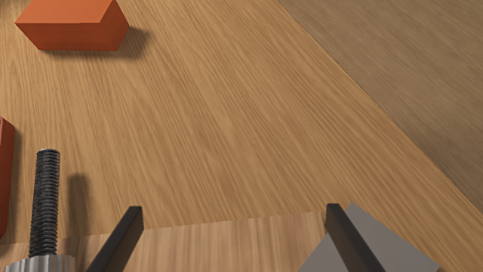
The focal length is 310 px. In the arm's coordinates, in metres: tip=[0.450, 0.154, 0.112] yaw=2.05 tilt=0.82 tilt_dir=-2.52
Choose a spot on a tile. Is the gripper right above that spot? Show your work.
Tile: pixel (379, 243)
Where the gripper would land if it went straight down: (249, 244)
Gap right in the picture: about 0.080 m
Gap up in the picture: about -0.003 m
Picture right, in the arm's axes = (cos(yaw), sin(yaw)) = (cos(2.05), sin(2.05)) = (-0.461, 0.887)
Picture up, in the arm's axes = (-sin(yaw), cos(yaw)) = (-0.887, -0.461)
Move = gap right * picture right + gap up * picture up = 0.080 * (-0.461, 0.887) + (-0.003) * (-0.887, -0.461) = (-0.034, 0.072) m
Goal = tip + move = (0.450, 0.154) + (-0.034, 0.072) = (0.416, 0.226) m
Length of the move = sqrt((-0.034)^2 + 0.072^2) = 0.080 m
Lined up (within 0.02 m)? 0.080 >= 0.02, so no
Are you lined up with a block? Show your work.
Block: pixel (74, 25)
Where the gripper would land if it went straight down: (249, 244)
Gap right in the picture: about -0.161 m
Gap up in the picture: about 0.205 m
Picture right, in the arm's axes = (cos(yaw), sin(yaw)) = (cos(2.05), sin(2.05)) = (-0.461, 0.887)
Picture up, in the arm's axes = (-sin(yaw), cos(yaw)) = (-0.887, -0.461)
Move = gap right * picture right + gap up * picture up = -0.161 * (-0.461, 0.887) + 0.205 * (-0.887, -0.461) = (-0.108, -0.237) m
Goal = tip + move = (0.450, 0.154) + (-0.108, -0.237) = (0.342, -0.083) m
Length of the move = sqrt((-0.108)^2 + (-0.237)^2) = 0.260 m
Lined up (within 0.02 m)? 0.260 >= 0.02, so no
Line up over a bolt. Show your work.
Bolt: pixel (44, 221)
Where the gripper would land if it went straight down: (249, 244)
Gap right in the picture: about -0.133 m
Gap up in the picture: about 0.016 m
Picture right, in the arm's axes = (cos(yaw), sin(yaw)) = (cos(2.05), sin(2.05)) = (-0.461, 0.887)
Picture up, in the arm's axes = (-sin(yaw), cos(yaw)) = (-0.887, -0.461)
Move = gap right * picture right + gap up * picture up = -0.133 * (-0.461, 0.887) + 0.016 * (-0.887, -0.461) = (0.047, -0.125) m
Goal = tip + move = (0.450, 0.154) + (0.047, -0.125) = (0.497, 0.029) m
Length of the move = sqrt(0.047^2 + (-0.125)^2) = 0.134 m
Lined up before the move (within 0.02 m)? 0.134 >= 0.02, so no
